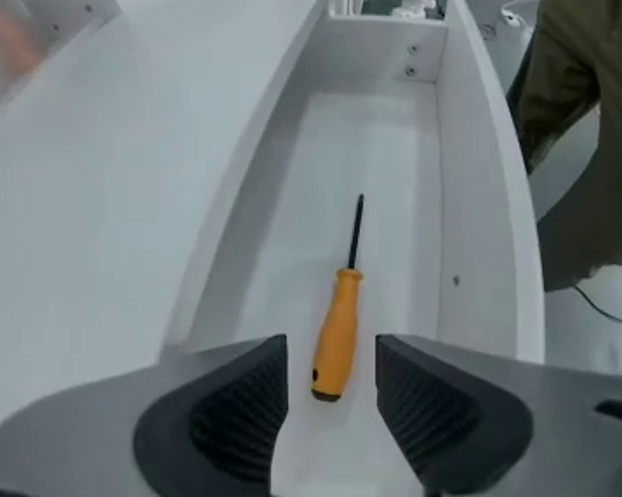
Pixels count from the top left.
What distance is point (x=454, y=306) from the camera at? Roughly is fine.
164 millimeters
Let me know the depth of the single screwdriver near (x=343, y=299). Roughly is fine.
190 millimeters
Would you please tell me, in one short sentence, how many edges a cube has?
A cube has 12 edges.
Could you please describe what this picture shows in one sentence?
A screwdriver with an orange handle lies in a long white tray, with two dark gripper fingers at the bottom of the view and part of a person in dark olive clothing at the right.
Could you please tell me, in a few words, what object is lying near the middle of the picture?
An orange-handled screwdriver
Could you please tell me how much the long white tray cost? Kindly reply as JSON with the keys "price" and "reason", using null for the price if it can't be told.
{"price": null, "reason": "The photo doesn't show what the tray cost."}
